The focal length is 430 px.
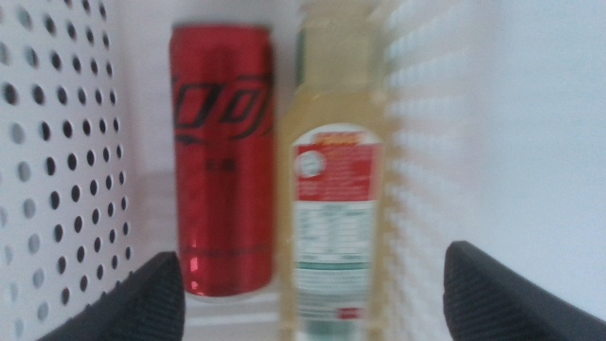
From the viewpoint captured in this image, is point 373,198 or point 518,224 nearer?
point 373,198

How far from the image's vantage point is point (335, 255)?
0.211 m

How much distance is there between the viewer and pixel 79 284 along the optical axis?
0.206 m

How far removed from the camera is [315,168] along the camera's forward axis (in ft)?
0.670

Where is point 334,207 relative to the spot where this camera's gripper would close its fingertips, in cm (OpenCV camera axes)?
(1.1, -1.3, 8.7)

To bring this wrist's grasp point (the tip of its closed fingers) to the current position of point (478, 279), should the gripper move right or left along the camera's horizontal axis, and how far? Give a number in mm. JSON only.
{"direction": "right", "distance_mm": 37}

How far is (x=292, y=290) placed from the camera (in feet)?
0.723

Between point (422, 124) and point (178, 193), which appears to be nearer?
point (178, 193)

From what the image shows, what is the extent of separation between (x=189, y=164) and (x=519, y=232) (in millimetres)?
205

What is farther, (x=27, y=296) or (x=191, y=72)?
(x=191, y=72)

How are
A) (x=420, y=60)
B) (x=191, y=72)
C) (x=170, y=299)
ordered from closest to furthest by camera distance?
(x=170, y=299) → (x=191, y=72) → (x=420, y=60)

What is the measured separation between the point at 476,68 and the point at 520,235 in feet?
0.353

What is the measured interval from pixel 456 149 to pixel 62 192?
0.715ft

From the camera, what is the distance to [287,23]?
249mm

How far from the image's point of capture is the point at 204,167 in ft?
0.688

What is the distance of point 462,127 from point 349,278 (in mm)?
123

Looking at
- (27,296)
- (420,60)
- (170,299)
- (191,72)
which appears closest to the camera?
(170,299)

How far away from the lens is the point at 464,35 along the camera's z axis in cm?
26.0

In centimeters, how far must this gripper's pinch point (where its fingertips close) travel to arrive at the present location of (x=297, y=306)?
10.8

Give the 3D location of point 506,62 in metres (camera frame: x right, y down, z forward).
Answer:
(0.123, -0.066, 0.261)

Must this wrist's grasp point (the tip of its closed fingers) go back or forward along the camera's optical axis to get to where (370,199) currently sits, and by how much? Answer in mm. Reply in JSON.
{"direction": "forward", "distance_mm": 88}

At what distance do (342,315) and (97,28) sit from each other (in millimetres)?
196

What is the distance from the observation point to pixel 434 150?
268 millimetres

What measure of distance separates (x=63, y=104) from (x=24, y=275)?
7.6cm

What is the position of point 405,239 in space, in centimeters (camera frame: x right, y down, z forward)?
(6.5, 4.4, 27.3)

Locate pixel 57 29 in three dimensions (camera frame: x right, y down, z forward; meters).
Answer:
(-0.111, -0.064, 0.194)

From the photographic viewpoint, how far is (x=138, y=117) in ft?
0.854
